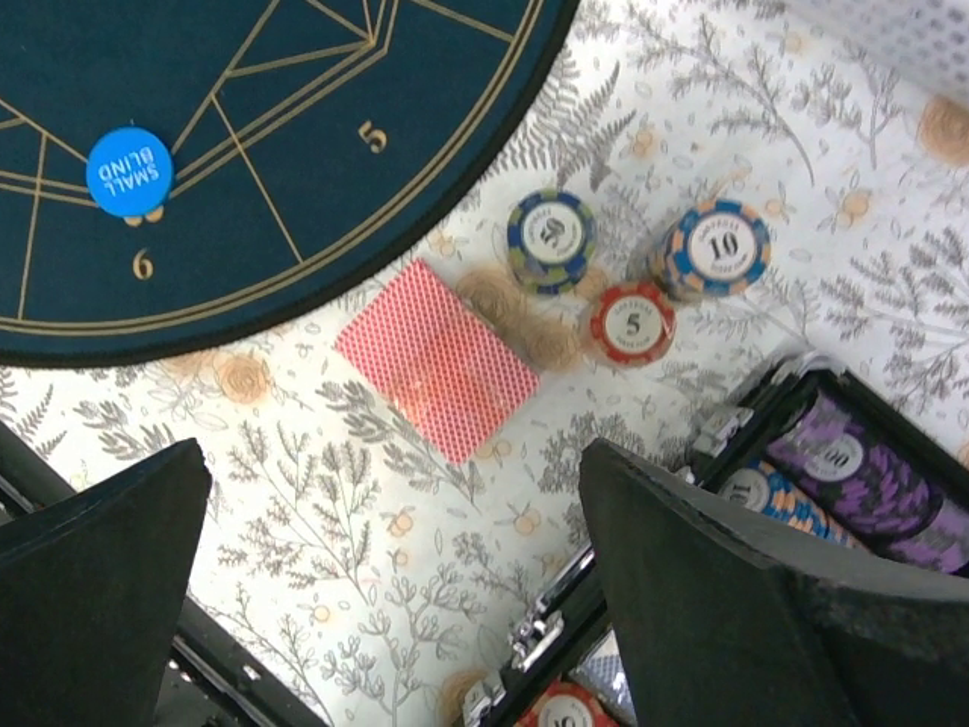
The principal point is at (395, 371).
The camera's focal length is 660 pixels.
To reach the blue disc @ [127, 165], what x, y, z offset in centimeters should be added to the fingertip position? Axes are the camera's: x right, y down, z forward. -14.9, -13.3, 21.7
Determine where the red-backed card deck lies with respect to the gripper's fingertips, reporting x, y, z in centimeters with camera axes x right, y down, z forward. 1.9, -2.6, 19.2
